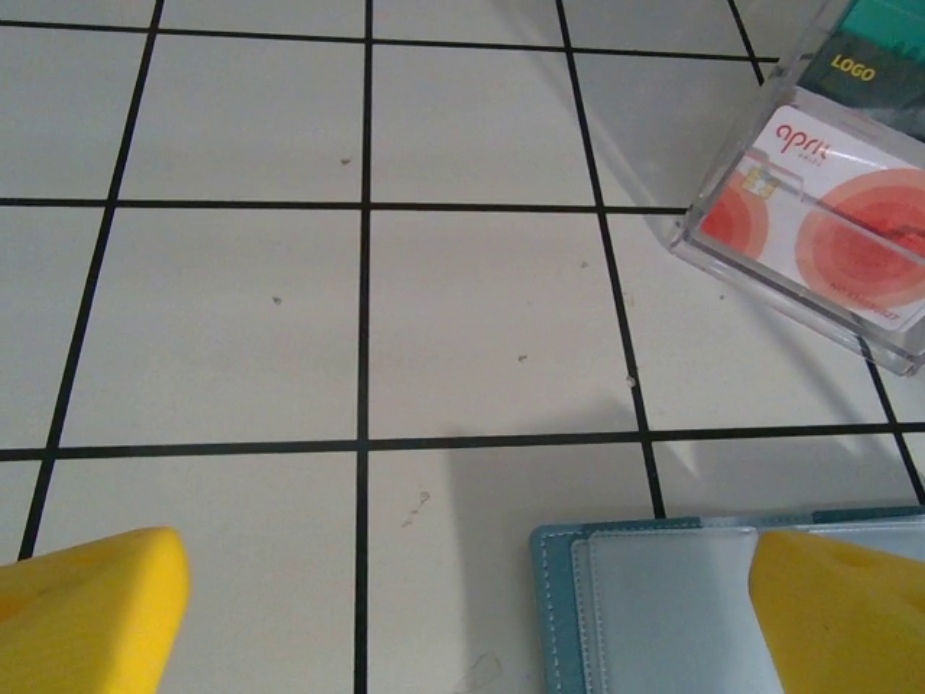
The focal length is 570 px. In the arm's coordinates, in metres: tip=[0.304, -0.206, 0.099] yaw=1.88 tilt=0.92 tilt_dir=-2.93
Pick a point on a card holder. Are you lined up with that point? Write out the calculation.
Card holder: pixel (651, 609)
Going straight down, the gripper lands at: (427, 591)
Gap right in the image ≈ 0.070 m
Gap up in the image ≈ -0.005 m
Image right, in the arm's axes = (cos(yaw), sin(yaw)) = (cos(1.88), sin(1.88)) = (-0.304, 0.953)
Image up, in the arm's axes = (-sin(yaw), cos(yaw)) = (-0.953, -0.304)
Move = gap right × image right + gap up × image up = 0.070 × (-0.304, 0.953) + (-0.005) × (-0.953, -0.304) = (-0.017, 0.068) m
New position = tip + move = (0.304, -0.206) + (-0.017, 0.068) = (0.287, -0.138) m
Length of the move = √((-0.017)² + 0.068²) = 0.070 m
Lined up (within 0.02 m)? 0.070 ≥ 0.02, so no
